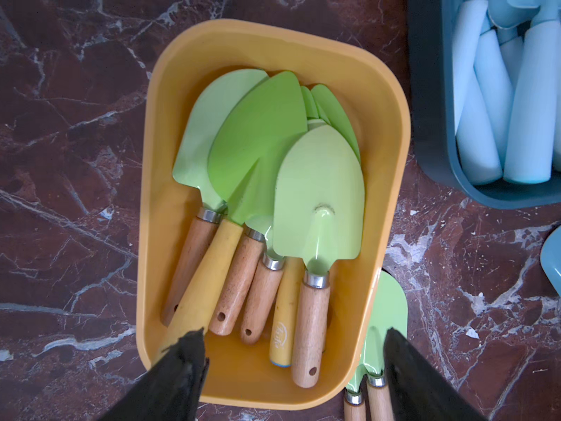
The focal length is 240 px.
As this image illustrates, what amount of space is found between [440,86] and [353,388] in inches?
10.46

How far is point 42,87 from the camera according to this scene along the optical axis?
20.5cm

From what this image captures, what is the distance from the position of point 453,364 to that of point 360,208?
22.2 centimetres

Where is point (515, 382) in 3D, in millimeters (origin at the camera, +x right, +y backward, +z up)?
(274, -260, -187)

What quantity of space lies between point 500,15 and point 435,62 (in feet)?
0.28

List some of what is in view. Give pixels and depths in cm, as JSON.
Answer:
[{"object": "yellow box", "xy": [182, 48], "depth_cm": 14.3}]

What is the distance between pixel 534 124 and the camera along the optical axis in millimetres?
172

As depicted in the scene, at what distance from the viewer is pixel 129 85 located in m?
0.20

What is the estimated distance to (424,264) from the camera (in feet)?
0.77

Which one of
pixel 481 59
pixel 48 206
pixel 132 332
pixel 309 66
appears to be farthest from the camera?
pixel 132 332

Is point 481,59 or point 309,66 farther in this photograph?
point 481,59

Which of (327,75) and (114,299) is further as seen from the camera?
(114,299)

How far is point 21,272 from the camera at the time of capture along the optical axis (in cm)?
23.4

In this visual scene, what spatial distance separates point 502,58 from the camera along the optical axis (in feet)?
0.60

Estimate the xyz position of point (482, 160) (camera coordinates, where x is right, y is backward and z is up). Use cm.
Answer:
(16.4, -18.2, 3.8)

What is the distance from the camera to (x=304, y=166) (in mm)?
175

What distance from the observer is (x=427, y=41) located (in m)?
0.16

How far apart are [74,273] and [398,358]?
0.28 meters
